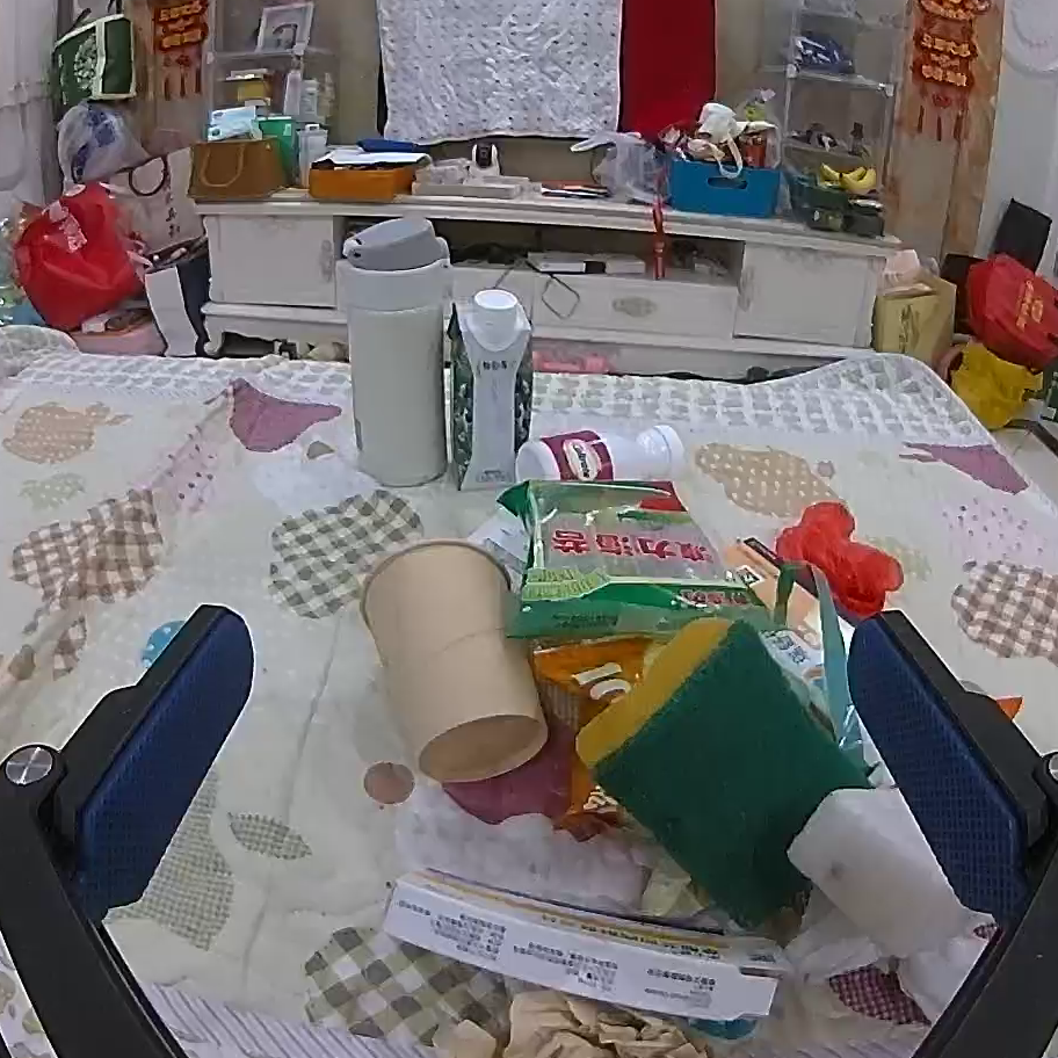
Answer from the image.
From the image, the width of the paper cup at pixel (459, 688) is estimated at 5.2 cm.
The z-distance from the camera to the green snack packet at pixel (621, 557) is 30.7 cm.
In this photo, of the green sponge at pixel (711, 751) and the white bottle at pixel (653, 453), the one closer to the camera is the green sponge.
